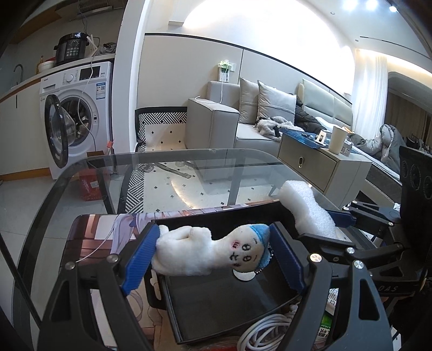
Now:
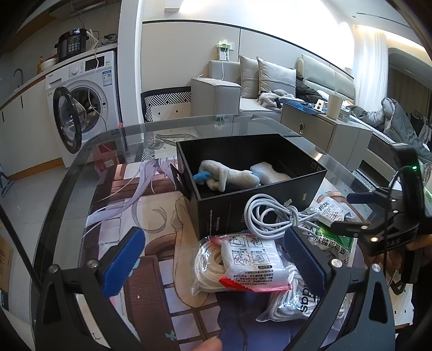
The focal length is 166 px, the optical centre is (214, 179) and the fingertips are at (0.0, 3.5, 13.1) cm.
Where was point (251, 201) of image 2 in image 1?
[250, 331]
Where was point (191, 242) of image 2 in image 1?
[172, 341]
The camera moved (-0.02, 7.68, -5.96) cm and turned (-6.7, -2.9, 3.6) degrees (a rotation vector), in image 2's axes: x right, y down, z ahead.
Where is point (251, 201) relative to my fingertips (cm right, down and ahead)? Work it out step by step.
Same point in image 1: (250, 331)
Lens distortion: too large to triangulate
Depth by eye ≈ 14.7 cm
Right of the camera = (x - centre x) × depth / focal length = (251 - 214) × 14.7 / 166 = 3.3 cm
Down from the camera = (y - centre y) × depth / focal length = (201 - 179) × 14.7 / 166 = 1.9 cm
From the fingertips = (right, down, depth) - fingertips = (3.3, 1.9, 14.7) - (0.0, 3.5, 13.1) = (3.3, -1.6, 1.6) cm
If I closed now, would that point be between the fingertips? no
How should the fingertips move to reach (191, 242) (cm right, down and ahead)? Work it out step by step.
Same point in image 1: (172, 341)
Lens distortion: too large to triangulate
Depth by eye ≈ 18.2 cm
Right of the camera ≈ -2.7 cm
Down from the camera ≈ 7.4 cm
From the fingertips = (right, down, depth) - fingertips = (-2.7, 7.4, 18.2) - (0.0, 3.5, 13.1) = (-2.7, 3.9, 5.1) cm
If I closed now, would that point be between the fingertips? no
